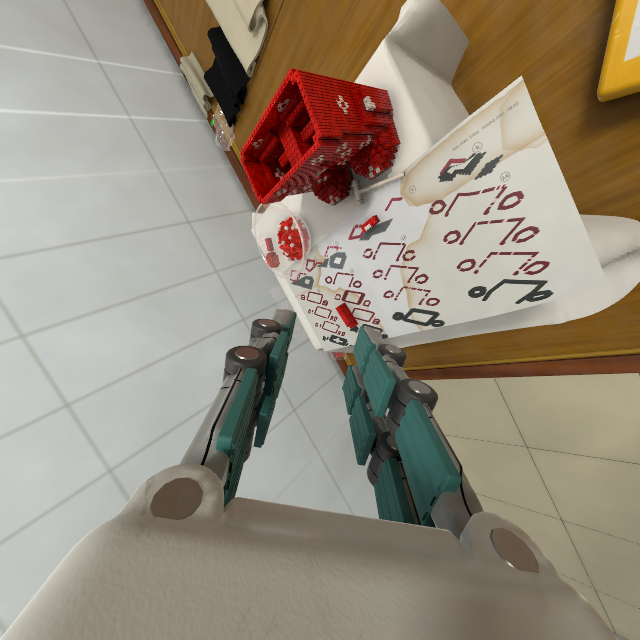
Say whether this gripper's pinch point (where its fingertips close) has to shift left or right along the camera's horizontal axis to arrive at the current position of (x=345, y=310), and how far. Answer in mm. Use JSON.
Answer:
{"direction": "right", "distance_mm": 52}

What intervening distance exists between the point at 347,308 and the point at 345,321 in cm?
2.8

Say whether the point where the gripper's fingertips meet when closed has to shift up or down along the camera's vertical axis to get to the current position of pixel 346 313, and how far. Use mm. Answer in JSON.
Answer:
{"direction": "up", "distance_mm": 41}

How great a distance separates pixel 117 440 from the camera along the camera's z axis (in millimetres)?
666

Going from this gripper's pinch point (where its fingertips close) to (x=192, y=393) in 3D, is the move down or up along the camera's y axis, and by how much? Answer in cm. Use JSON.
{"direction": "down", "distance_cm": 20.2}

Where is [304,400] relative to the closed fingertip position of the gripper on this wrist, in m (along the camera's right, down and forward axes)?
(-0.062, 0.292, 0.851)

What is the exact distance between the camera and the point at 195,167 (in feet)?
3.14

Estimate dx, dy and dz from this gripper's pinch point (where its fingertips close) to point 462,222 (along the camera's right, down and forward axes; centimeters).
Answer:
(17.9, -15.0, 17.0)

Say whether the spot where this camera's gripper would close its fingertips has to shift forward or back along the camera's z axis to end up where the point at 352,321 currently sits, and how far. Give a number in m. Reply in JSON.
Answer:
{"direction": "forward", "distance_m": 0.372}

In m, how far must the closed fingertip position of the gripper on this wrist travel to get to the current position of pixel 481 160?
0.31

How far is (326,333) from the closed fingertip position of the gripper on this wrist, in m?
0.47

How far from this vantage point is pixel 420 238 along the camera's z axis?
0.36 metres

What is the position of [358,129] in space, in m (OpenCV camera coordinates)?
(0.043, -0.215, 0.284)

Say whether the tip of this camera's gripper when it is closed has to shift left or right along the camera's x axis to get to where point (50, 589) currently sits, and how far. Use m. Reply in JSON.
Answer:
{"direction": "left", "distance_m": 0.033}

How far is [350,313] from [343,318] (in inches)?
0.75

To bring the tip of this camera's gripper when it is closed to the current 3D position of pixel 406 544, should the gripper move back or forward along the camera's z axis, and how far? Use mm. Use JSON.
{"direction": "back", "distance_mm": 100}

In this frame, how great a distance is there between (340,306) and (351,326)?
0.05 m

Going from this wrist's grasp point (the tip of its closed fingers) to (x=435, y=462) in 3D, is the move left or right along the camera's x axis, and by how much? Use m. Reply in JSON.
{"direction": "right", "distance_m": 0.031}

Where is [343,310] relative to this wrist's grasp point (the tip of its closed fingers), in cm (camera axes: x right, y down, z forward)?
(4.8, -4.7, 36.8)

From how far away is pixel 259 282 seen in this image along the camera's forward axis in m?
1.00
